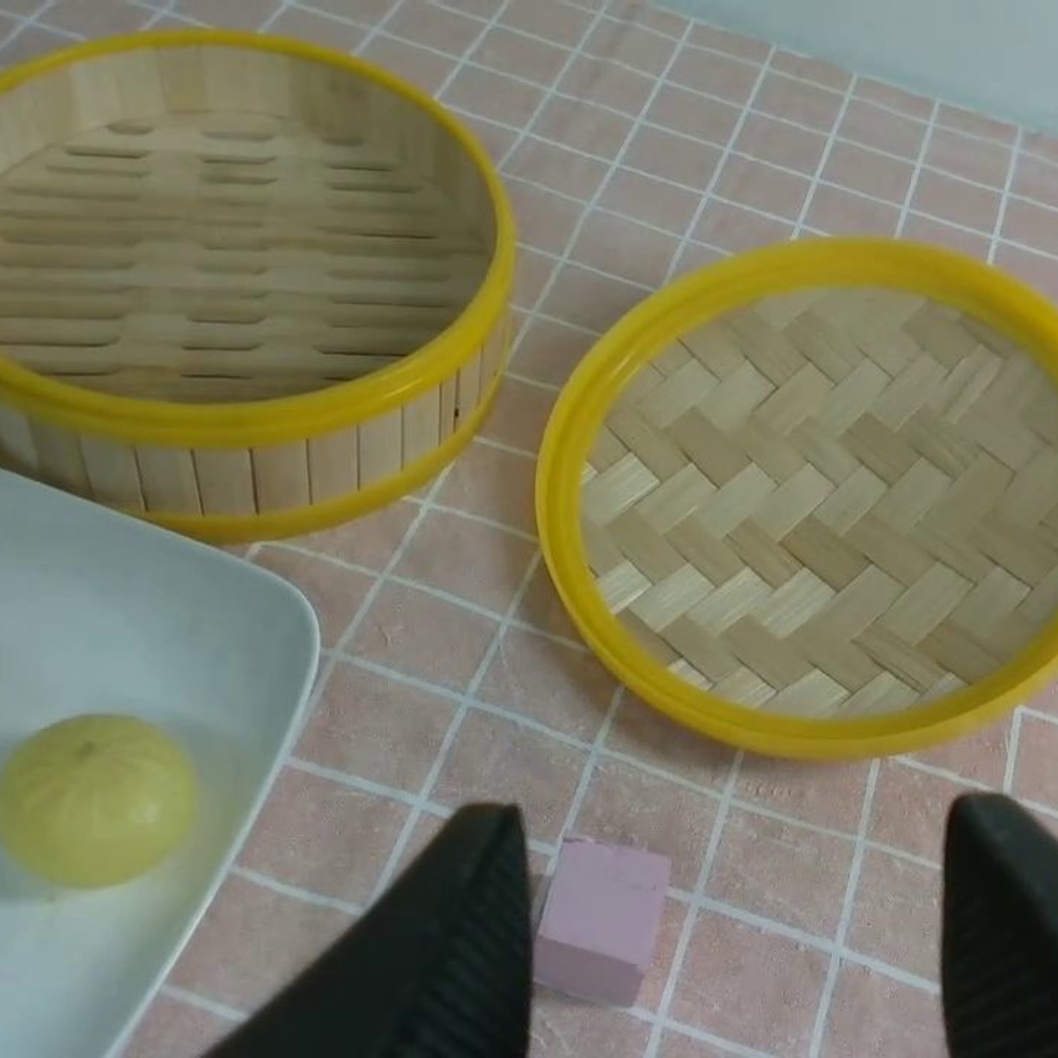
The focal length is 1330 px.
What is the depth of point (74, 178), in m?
0.56
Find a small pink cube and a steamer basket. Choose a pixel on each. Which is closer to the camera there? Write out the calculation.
Small pink cube: pixel (595, 942), depth ≈ 39.1 cm
Steamer basket: pixel (203, 222), depth ≈ 55.8 cm
Comparison: 39.1 < 55.8
Closer to the camera: small pink cube
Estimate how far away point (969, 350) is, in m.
0.53
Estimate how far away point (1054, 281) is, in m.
0.67
